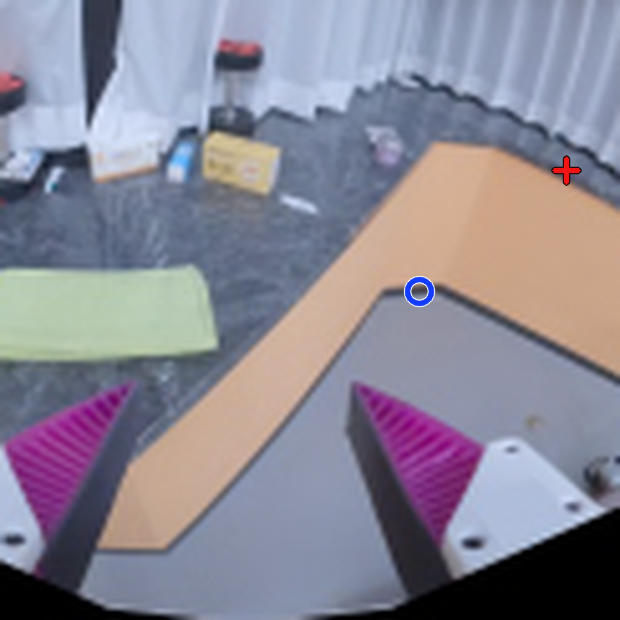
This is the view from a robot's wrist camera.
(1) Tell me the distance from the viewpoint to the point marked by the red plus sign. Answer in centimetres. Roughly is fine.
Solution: approximately 158 cm
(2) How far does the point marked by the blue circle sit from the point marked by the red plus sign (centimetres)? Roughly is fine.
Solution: approximately 96 cm
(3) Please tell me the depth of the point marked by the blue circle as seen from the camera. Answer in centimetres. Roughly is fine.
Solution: approximately 224 cm
